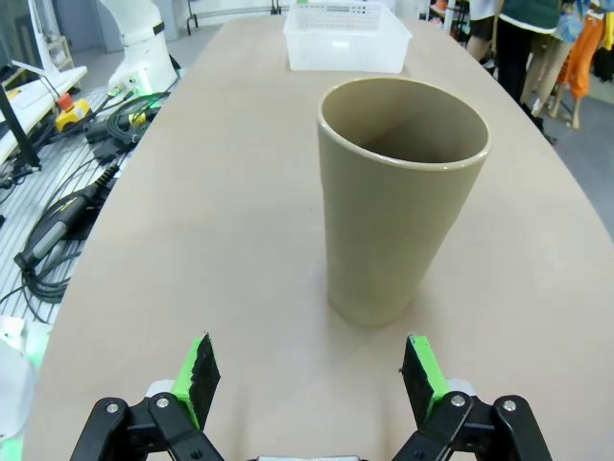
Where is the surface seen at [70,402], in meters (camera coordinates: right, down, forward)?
(-0.189, 0.126, 0.209)

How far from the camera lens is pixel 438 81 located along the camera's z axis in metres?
0.531

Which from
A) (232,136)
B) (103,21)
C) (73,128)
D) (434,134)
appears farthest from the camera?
(103,21)

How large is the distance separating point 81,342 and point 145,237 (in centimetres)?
11.9

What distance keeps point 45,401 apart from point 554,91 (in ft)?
10.288

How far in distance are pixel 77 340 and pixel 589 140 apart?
305.9 cm

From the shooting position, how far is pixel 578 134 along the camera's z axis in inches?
79.38

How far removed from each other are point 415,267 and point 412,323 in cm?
8.0

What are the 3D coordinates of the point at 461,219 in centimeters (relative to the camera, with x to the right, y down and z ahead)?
(15.2, -2.4, 32.3)

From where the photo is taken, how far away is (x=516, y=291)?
269 mm

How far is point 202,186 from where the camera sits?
35.9cm

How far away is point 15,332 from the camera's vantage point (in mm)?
372

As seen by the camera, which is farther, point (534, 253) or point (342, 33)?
point (342, 33)

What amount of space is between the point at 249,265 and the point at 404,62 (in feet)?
1.677

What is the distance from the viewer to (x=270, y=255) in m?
0.298

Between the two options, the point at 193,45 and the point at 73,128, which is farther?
the point at 193,45

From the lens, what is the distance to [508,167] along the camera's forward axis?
379mm

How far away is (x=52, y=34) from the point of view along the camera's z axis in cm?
215.9

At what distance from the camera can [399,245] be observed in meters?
0.170

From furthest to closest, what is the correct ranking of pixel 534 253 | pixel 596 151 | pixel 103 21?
pixel 103 21
pixel 596 151
pixel 534 253

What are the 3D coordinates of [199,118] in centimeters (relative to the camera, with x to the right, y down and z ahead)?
(-15.5, -17.6, 45.1)

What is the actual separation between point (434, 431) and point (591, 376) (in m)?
0.253

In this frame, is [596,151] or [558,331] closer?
[558,331]
